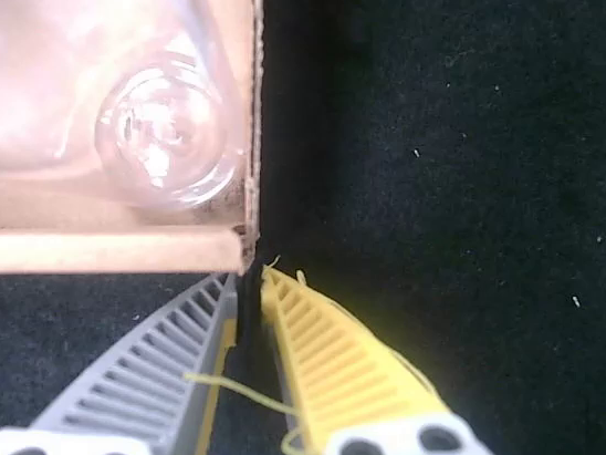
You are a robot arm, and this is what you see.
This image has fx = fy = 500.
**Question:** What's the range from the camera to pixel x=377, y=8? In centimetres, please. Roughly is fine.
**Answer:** 14 cm.

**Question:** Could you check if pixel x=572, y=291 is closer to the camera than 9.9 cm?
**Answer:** No.

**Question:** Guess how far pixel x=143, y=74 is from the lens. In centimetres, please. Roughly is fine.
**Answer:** 14 cm.

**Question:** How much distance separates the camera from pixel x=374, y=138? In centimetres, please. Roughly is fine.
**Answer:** 14 cm.

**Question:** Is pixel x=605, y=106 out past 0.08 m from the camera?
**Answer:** Yes.

